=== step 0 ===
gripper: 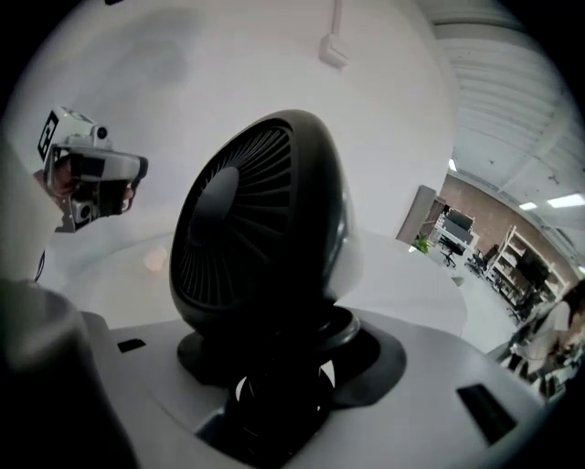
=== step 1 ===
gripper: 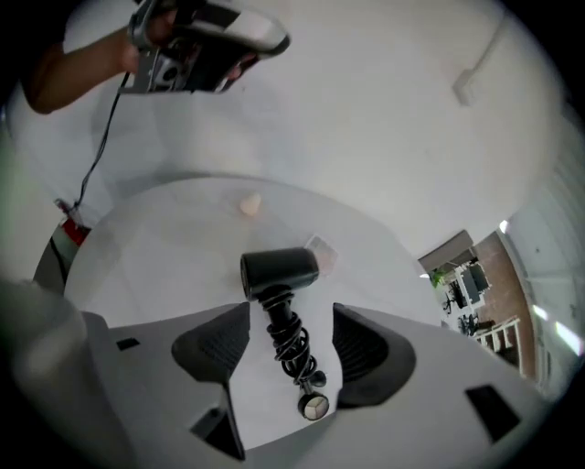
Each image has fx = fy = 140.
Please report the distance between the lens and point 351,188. About 46.5 centimeters.
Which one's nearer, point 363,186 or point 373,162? Point 373,162.
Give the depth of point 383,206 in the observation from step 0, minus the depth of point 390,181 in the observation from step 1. 29.0 centimeters.
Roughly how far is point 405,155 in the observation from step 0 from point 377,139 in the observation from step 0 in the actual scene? About 29.4 centimeters.
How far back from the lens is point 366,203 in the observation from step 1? About 51.6 centimeters.
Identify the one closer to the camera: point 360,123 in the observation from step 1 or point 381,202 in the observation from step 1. Point 360,123 in the observation from step 1.
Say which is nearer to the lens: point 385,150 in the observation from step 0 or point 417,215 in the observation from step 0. Point 385,150 in the observation from step 0.
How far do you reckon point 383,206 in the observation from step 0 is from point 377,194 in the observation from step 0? About 13.8 centimeters.
